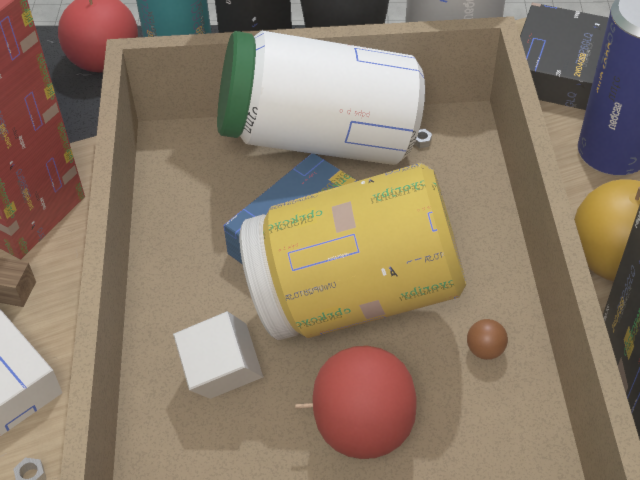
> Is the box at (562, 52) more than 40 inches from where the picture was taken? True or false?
False.
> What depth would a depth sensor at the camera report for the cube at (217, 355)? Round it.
24 inches.
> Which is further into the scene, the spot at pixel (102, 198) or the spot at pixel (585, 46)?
The spot at pixel (585, 46).
